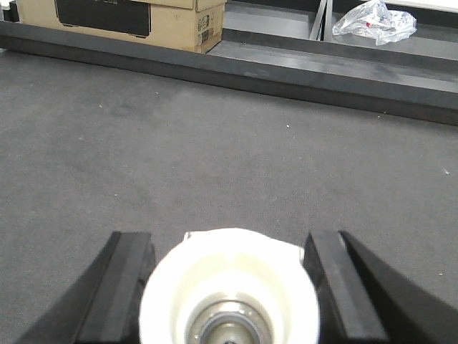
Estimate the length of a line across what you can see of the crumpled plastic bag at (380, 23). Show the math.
Real size ≈ 28.4 cm
Edges: (344, 15), (415, 31)
Apparent size = √((415 - 344)² + (31 - 15)²) = 73 px
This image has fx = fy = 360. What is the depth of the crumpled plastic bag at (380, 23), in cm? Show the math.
Depth = focal length × real size / apparent size = 360 × 28.4 / 73 = 140.1 cm
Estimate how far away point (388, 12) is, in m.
1.473
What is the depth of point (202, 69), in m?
0.867
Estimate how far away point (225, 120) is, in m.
0.771
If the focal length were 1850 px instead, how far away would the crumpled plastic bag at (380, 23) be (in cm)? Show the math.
Depth = focal length × real size / apparent size = 1850 × 28.4 / 73 = 719.7 cm
